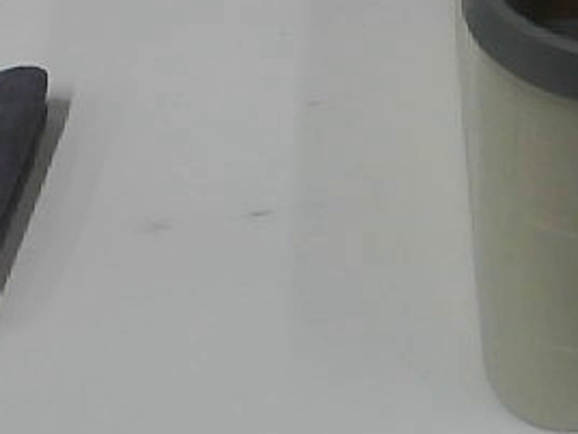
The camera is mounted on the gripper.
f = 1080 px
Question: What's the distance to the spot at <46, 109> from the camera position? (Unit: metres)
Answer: Around 0.602m.

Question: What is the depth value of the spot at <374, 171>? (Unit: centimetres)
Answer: Roughly 56.4cm.

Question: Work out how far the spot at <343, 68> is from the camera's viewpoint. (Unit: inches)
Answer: Estimated at 24.5in.

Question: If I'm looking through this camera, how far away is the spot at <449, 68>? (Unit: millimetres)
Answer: The depth is 616mm.

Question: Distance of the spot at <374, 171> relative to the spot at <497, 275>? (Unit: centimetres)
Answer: It's about 17.3cm.

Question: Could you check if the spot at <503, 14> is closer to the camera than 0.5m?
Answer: yes

